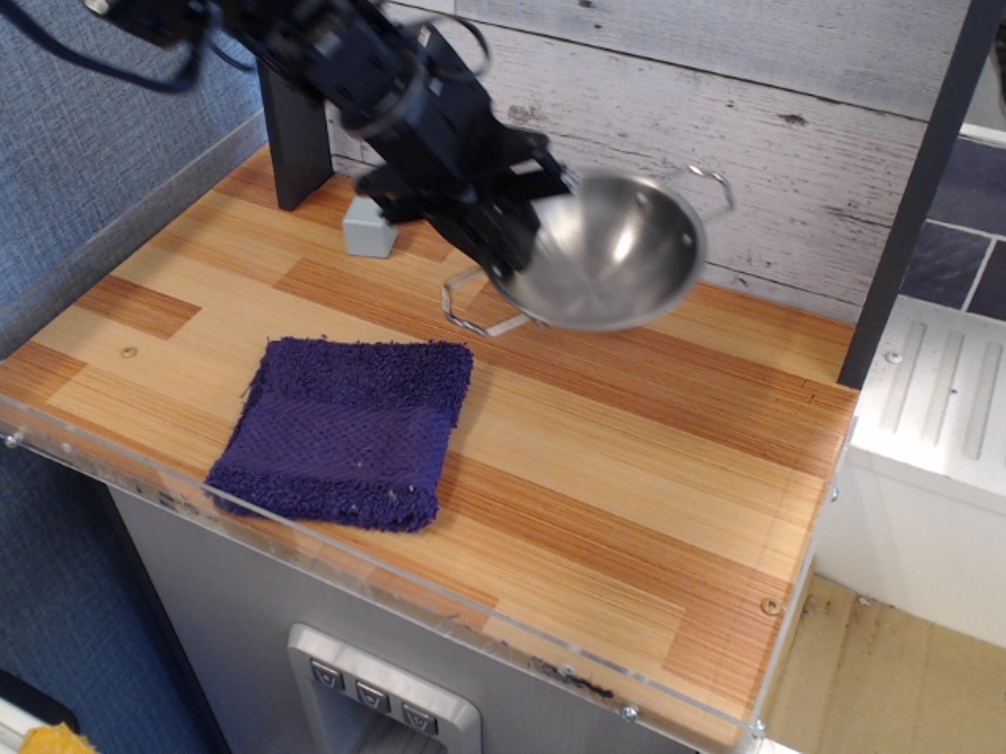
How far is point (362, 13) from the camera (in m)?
0.355
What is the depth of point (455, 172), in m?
0.391
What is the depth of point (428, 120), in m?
0.377
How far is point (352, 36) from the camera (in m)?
0.345
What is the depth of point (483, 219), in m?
0.409
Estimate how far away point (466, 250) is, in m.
0.437
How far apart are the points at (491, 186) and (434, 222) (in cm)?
3.4
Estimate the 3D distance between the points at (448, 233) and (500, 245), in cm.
2.4
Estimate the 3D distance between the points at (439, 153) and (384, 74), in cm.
3.9
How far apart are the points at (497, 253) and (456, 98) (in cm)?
8.0
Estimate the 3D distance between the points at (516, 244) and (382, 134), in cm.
7.9
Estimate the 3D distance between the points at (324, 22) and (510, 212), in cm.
11.0
